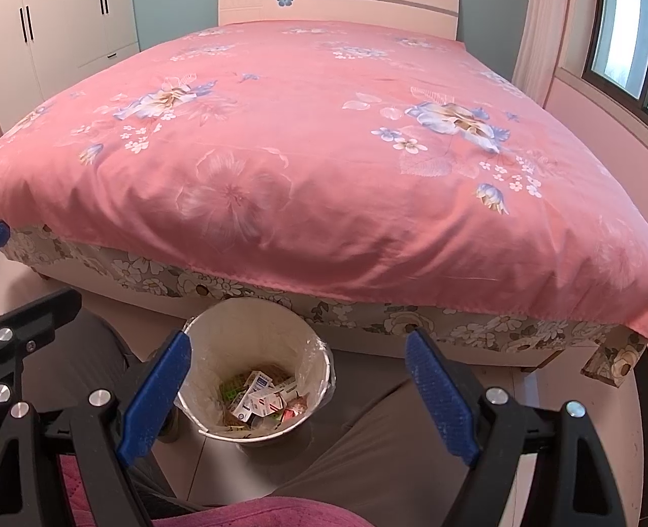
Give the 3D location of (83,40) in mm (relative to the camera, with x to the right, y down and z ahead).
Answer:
(-1744, -1657, 1324)

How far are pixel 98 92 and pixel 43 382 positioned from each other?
0.858 meters

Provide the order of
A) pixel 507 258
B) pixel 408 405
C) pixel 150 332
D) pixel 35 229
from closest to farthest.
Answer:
pixel 408 405 → pixel 507 258 → pixel 35 229 → pixel 150 332

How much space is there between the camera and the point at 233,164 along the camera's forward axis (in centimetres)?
36.9

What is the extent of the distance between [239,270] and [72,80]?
2355 mm

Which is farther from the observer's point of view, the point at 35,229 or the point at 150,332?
the point at 150,332

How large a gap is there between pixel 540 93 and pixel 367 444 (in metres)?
2.274

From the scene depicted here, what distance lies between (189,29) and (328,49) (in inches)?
73.52

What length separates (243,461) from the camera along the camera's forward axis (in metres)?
0.578

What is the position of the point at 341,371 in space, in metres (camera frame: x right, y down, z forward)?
(0.047, 0.269, 0.749)

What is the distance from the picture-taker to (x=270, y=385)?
2.123 feet

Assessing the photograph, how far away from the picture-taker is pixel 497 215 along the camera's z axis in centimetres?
34.6

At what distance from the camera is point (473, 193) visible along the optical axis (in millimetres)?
359

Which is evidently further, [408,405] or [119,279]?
[119,279]

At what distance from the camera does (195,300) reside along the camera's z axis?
21.68 inches

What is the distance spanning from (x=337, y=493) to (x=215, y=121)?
1.664 ft

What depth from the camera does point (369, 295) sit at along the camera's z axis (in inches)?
16.02

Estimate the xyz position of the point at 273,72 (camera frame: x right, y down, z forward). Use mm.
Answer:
(-115, -470, 657)

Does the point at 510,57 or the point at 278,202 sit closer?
the point at 278,202

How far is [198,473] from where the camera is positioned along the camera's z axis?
1.783ft

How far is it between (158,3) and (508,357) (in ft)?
10.403

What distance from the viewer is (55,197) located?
1.202 ft

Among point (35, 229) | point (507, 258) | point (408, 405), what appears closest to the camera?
point (408, 405)
